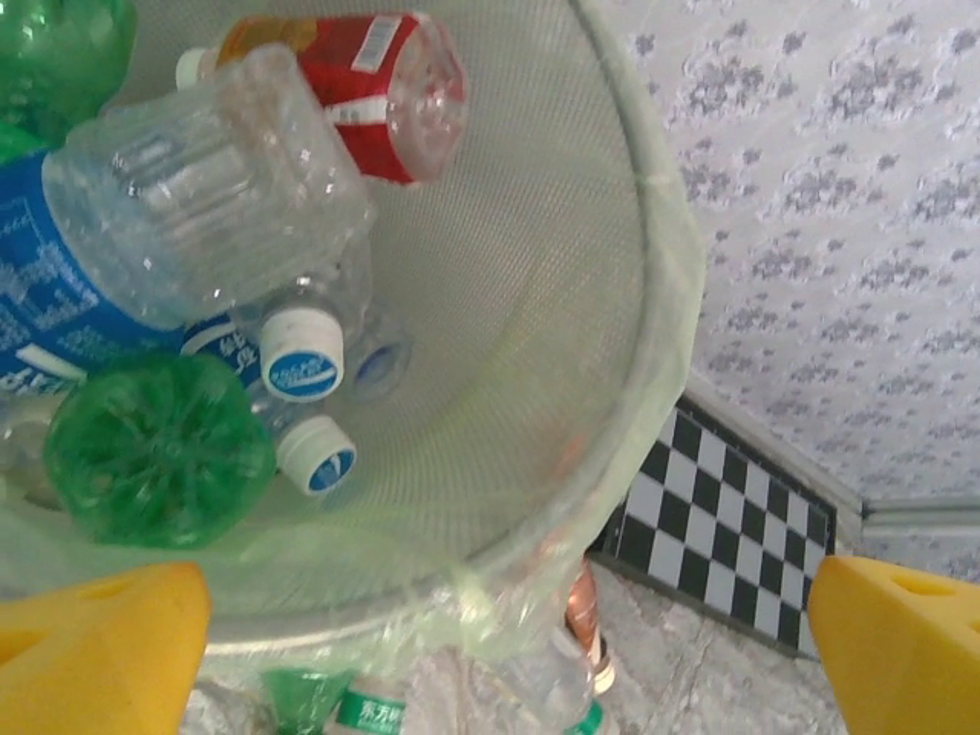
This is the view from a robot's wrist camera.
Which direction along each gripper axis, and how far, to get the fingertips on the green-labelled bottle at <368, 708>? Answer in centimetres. left 8.0 cm; down 26.2 cm; forward 16.2 cm
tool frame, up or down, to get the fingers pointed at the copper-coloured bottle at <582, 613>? down
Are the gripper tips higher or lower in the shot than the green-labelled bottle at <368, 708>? higher
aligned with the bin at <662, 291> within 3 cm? no
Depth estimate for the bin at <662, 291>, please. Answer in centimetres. 20.3 cm
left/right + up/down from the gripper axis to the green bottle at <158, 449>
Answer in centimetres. left 9.8 cm; down 2.1 cm
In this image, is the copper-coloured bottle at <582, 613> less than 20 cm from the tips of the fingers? no
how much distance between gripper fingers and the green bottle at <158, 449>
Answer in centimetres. 12.3 cm
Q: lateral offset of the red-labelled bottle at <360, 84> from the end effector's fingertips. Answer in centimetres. left 5.3 cm
